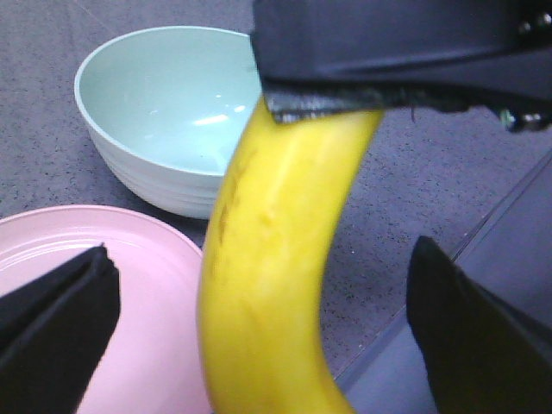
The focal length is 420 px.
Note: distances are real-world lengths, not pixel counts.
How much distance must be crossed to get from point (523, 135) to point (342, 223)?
0.325 m

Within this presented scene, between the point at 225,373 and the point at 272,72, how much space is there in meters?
0.081

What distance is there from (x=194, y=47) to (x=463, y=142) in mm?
333

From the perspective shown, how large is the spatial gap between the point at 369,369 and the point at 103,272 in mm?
245

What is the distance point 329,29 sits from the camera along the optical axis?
0.094m

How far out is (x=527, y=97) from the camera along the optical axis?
0.104 meters

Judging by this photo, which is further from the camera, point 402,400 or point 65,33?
point 65,33

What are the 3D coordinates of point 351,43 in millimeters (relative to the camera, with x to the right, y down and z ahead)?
(17, -32, 95)

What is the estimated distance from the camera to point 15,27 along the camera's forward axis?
0.523 m

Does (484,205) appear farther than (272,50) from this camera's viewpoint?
Yes

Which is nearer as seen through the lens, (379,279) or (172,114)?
(379,279)

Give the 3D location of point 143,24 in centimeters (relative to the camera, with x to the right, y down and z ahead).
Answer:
(-18.3, -22.4, 58.4)

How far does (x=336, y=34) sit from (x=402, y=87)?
0.064ft

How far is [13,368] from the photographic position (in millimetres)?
64

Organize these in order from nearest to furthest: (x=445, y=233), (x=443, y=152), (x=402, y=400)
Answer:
(x=402, y=400) → (x=445, y=233) → (x=443, y=152)

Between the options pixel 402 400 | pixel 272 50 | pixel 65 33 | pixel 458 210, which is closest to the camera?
pixel 272 50

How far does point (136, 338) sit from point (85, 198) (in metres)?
0.135

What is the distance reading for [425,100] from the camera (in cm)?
10.3

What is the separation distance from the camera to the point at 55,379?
7.5cm

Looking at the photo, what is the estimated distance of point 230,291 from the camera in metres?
0.111

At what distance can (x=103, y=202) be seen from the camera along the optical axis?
35.2 cm

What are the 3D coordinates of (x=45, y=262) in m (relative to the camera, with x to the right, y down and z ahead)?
(-0.160, 0.052, 0.295)

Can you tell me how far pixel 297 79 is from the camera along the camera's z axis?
9.9cm
